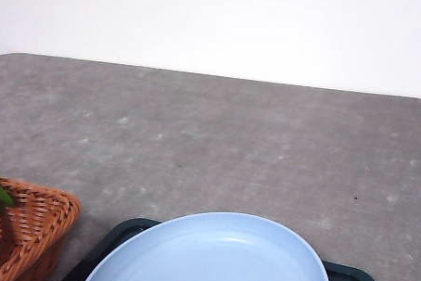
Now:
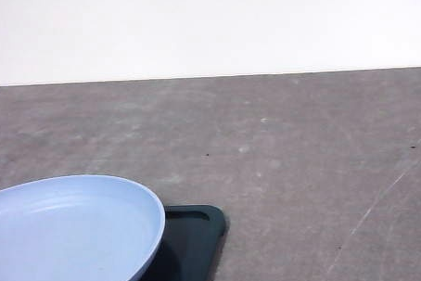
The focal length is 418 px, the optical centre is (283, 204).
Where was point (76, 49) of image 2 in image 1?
[235, 47]
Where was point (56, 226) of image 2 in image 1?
[225, 263]
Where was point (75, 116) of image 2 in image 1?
[230, 122]
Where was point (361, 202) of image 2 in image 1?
out of view
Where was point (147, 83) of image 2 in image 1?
[295, 90]
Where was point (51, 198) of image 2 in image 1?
[222, 232]
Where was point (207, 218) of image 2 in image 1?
out of view
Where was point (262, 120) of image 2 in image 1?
[412, 162]
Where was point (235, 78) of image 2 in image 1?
[382, 98]
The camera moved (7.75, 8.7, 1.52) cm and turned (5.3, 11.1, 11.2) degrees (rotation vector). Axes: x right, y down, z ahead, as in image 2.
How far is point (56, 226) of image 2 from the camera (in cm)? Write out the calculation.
Same point in image 1: (225, 263)
Lens distortion: small
Without the rotation = (225, 263) rotated by (-5.3, -11.1, -11.2) degrees = (155, 326)
Shift in y = 326 − 226 = 100 px
Pixels from centre = 326 − 204 = 122 px
Depth = (focal length × move down − pixels from centre × move ahead) ÷ shift = (418 × 8.7 − 122 × 1.52) ÷ 100 = (3636.6 − 185.44) ÷ 100 = 3451.16 ÷ 100 = 34.5 cm
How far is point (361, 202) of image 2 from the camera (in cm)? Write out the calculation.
Same point in image 1: out of view, so can't triangulate
Estimated depth ≈ 37.7 cm
